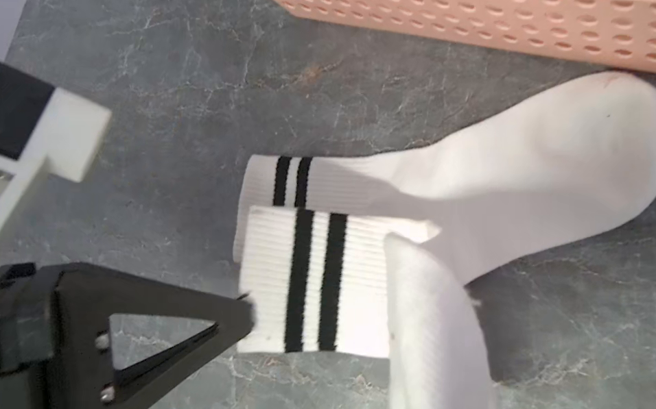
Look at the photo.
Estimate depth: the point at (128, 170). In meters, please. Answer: 0.428m.
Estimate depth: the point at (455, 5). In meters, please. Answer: 0.224m.
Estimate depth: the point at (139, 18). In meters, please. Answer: 0.458m.
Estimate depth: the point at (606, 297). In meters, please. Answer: 0.209m.
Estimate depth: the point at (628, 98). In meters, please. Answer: 0.205m.
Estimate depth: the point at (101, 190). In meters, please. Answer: 0.441m.
